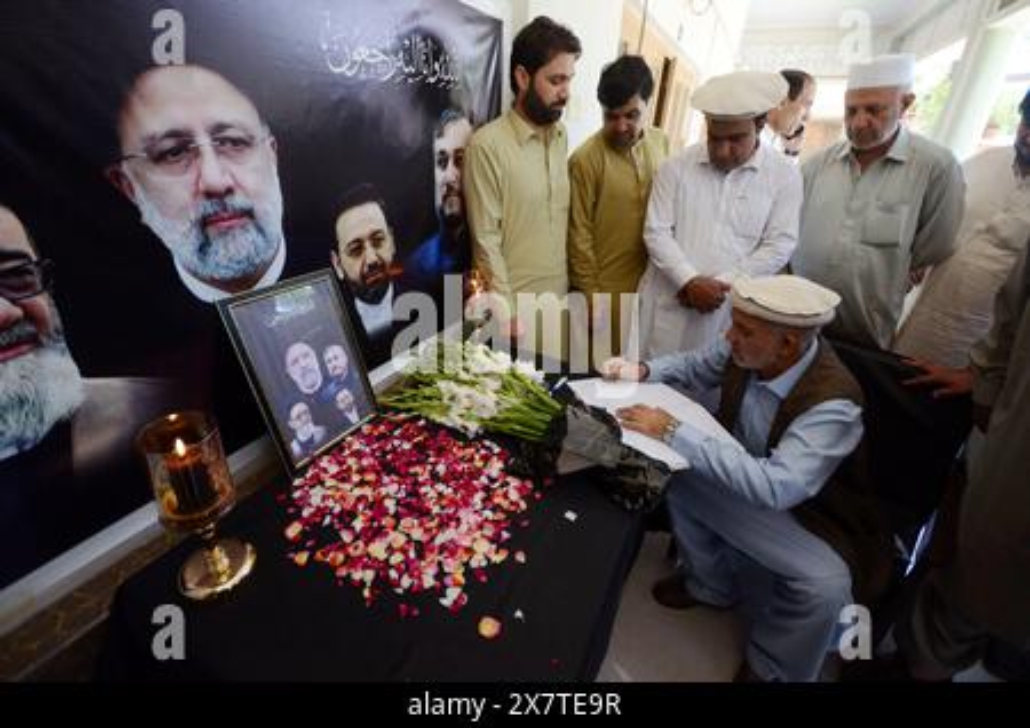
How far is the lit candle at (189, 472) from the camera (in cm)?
83.5
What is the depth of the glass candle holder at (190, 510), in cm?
86.4
